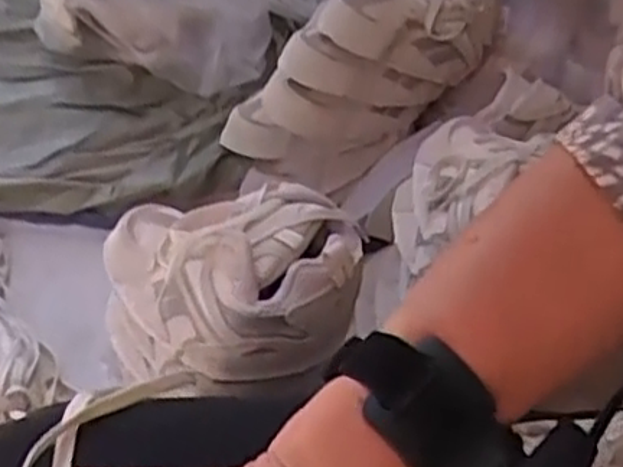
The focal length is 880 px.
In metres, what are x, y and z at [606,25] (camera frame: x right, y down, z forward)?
(0.324, -0.229, 0.940)

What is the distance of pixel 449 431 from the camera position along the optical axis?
0.939 feet

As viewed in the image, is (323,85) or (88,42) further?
(88,42)

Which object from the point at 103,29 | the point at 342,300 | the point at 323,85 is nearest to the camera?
the point at 342,300

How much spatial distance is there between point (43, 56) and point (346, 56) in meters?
0.491

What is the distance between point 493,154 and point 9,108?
0.654 meters

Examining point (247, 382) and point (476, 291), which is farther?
point (247, 382)

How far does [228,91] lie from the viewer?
1.107 m

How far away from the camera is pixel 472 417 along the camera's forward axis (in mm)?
289

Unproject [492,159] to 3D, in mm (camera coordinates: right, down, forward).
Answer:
(125, -51, 600)

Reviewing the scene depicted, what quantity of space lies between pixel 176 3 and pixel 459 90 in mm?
371

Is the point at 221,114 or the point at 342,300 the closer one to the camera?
the point at 342,300

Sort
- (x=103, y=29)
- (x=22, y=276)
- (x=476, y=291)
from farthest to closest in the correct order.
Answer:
(x=103, y=29) > (x=22, y=276) > (x=476, y=291)

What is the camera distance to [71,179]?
102.6 cm

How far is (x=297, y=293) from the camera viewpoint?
22.13 inches

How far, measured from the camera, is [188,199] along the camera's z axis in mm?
1003

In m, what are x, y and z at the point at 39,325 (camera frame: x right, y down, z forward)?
(-0.274, 0.092, 0.908)

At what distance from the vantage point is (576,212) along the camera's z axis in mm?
292

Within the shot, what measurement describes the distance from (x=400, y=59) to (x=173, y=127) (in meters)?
0.333

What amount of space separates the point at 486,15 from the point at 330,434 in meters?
0.721

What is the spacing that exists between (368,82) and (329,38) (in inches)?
2.37

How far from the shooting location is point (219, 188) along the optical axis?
103.0 centimetres

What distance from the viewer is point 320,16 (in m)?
0.854
